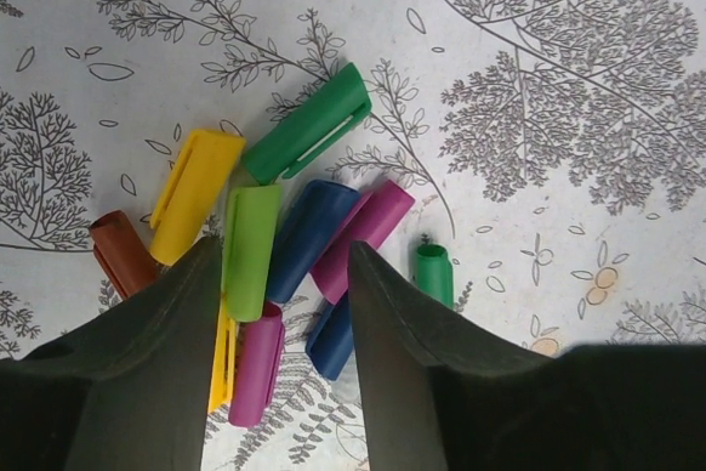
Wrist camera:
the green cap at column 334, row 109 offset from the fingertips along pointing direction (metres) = 0.027
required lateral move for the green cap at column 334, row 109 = right
